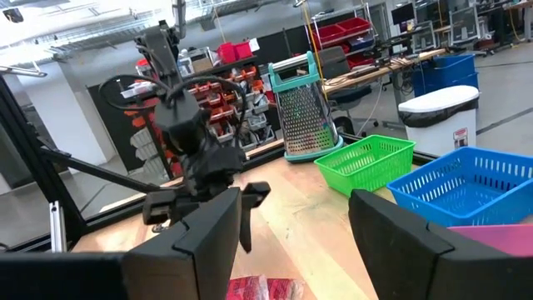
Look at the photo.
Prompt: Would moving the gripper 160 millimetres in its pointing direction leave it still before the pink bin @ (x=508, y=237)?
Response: Nope.

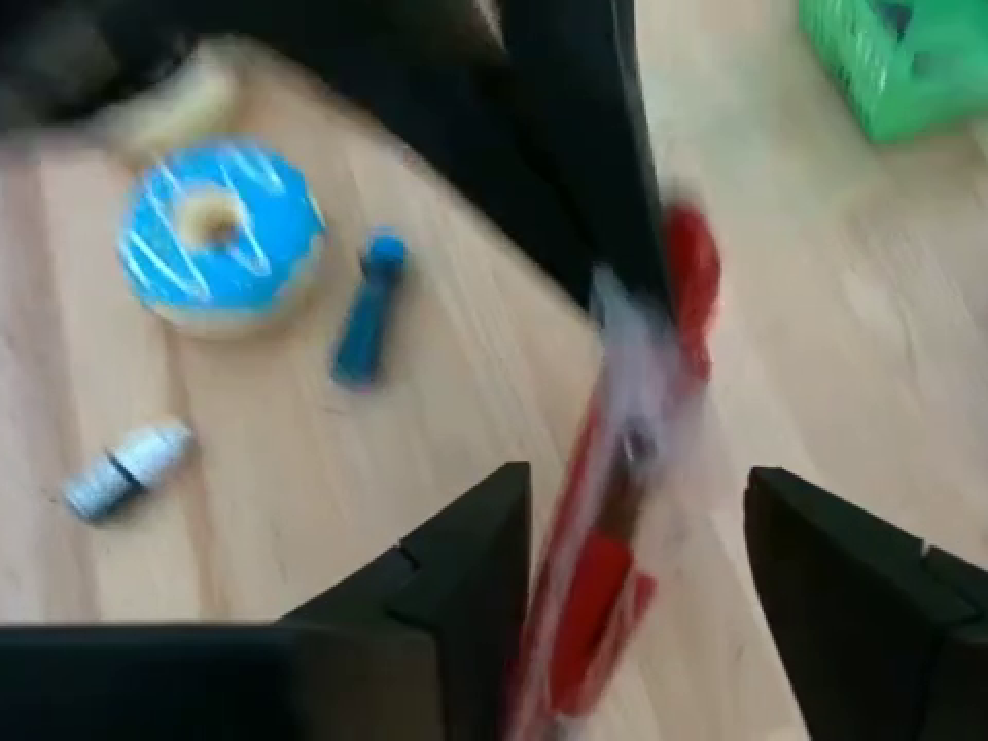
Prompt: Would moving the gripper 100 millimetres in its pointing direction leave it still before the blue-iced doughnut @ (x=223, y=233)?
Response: Yep.

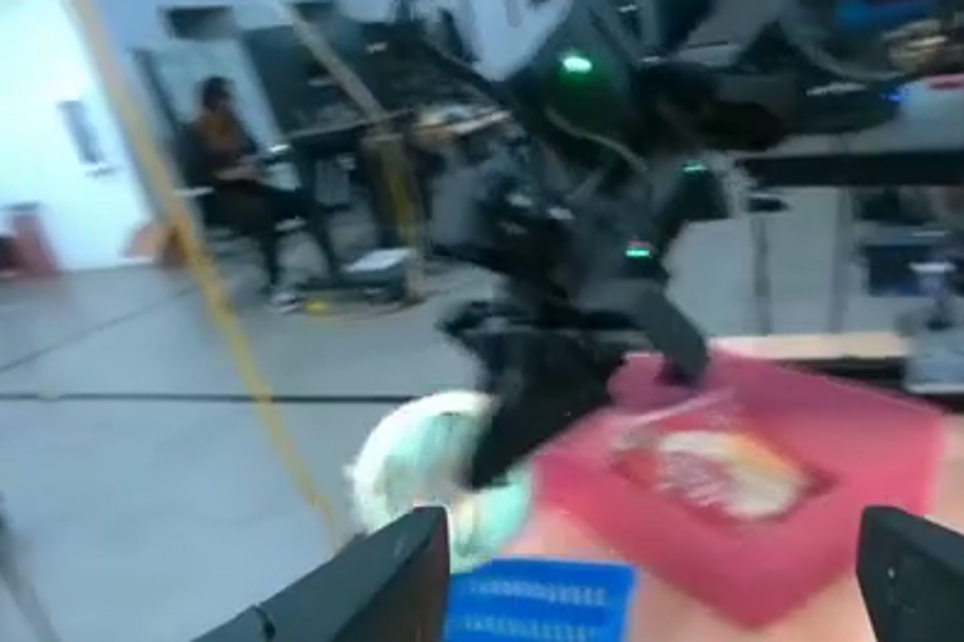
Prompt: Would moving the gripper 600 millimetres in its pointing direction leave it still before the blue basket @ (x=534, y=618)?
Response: Nope.

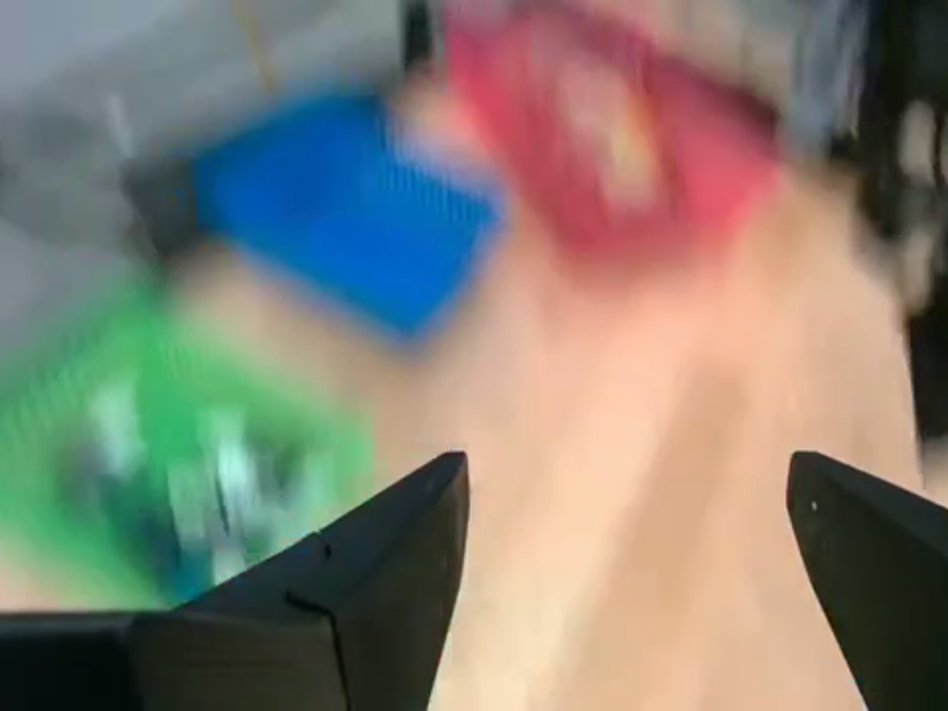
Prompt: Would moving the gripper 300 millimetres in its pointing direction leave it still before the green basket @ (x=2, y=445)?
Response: Nope.

